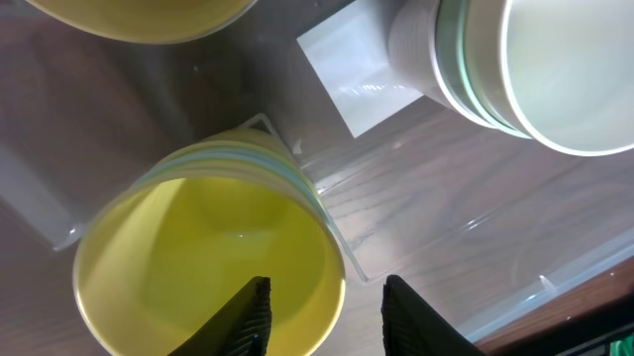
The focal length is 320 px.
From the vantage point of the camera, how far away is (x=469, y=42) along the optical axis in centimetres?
9.3

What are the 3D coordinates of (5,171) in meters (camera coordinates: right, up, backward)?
(-0.193, 0.005, -0.195)

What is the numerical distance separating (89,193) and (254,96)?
124mm

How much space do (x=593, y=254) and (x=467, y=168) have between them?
16.3 cm

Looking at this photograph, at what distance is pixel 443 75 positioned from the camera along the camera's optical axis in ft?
0.38

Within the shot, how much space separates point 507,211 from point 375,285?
122 mm

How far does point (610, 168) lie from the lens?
0.840 ft

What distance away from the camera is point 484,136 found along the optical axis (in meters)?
0.23

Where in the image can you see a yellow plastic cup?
(198, 258)

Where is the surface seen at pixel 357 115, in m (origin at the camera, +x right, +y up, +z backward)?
(0.025, 0.042, -0.213)

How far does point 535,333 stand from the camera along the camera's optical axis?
0.31m

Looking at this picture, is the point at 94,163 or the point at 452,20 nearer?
the point at 452,20

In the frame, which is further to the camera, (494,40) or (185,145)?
(185,145)

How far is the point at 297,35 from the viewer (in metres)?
0.19

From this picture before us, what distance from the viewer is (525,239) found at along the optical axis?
0.27 m

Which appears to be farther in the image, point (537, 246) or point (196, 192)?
point (537, 246)

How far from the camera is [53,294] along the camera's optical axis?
0.745 feet

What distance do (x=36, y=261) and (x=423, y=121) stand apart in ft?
0.93
